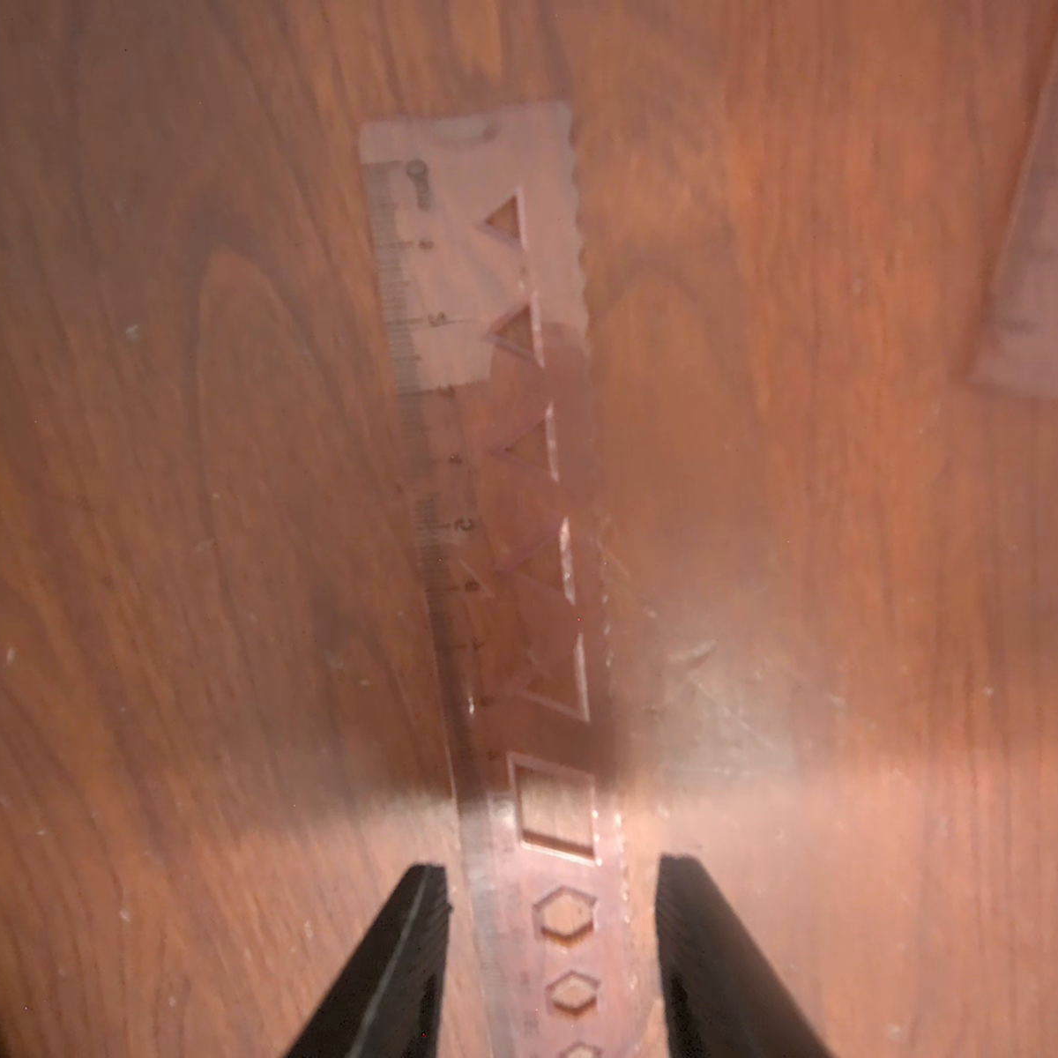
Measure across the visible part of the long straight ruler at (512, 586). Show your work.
Physical size ~ 3.1 cm
Edges: (426, 594), (600, 578)
Size in pixels = sqrt((600 - 426)**2 + (594 - 578)**2) = 175 px
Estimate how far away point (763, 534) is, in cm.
10.4
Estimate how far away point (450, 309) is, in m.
0.095
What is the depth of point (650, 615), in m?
0.107
